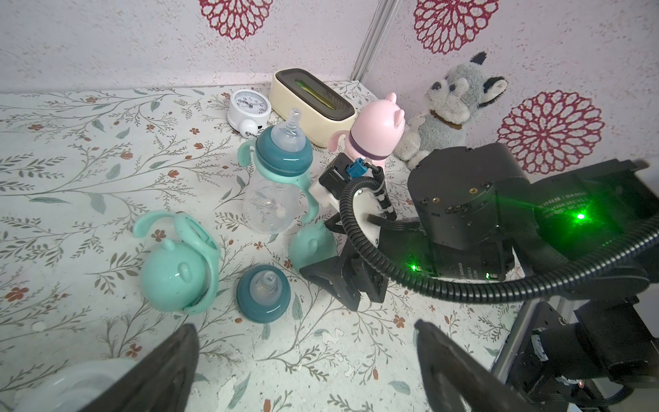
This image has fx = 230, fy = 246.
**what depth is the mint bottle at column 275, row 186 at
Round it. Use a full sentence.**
The mint bottle at column 275, row 186 appears at a camera distance of 11 inches.

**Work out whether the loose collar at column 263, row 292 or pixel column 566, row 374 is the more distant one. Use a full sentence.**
When the loose collar at column 263, row 292 and pixel column 566, row 374 are compared by camera distance, the farther is pixel column 566, row 374.

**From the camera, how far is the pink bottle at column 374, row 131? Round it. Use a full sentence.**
From where the picture was taken, the pink bottle at column 374, row 131 is about 12 inches away.

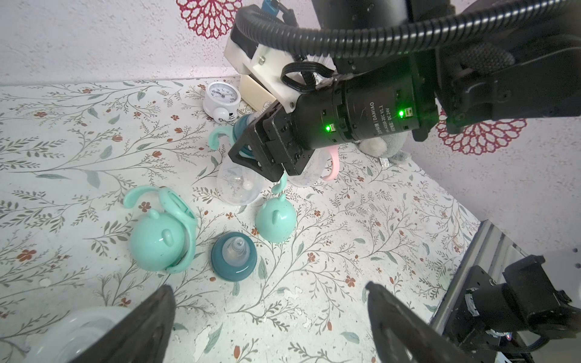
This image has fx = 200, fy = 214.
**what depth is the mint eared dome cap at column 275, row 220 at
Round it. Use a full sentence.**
The mint eared dome cap at column 275, row 220 appears at a camera distance of 13 inches.

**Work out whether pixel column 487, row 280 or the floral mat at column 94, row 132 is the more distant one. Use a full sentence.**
When pixel column 487, row 280 and the floral mat at column 94, row 132 are compared by camera distance, the farther is pixel column 487, row 280.

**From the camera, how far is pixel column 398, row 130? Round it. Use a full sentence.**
From where the picture was taken, pixel column 398, row 130 is about 6 inches away.

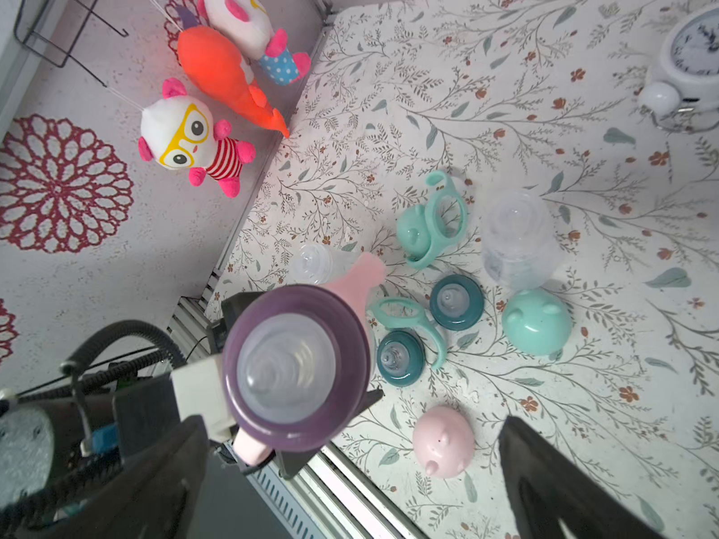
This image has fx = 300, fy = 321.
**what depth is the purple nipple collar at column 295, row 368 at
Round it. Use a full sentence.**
The purple nipple collar at column 295, row 368 appears at a camera distance of 4 inches.

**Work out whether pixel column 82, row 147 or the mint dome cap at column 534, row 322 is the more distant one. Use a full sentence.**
When pixel column 82, row 147 and the mint dome cap at column 534, row 322 are compared by camera distance, the farther is pixel column 82, row 147.

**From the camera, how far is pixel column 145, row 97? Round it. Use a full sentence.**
From where the picture was taken, pixel column 145, row 97 is about 21 inches away.

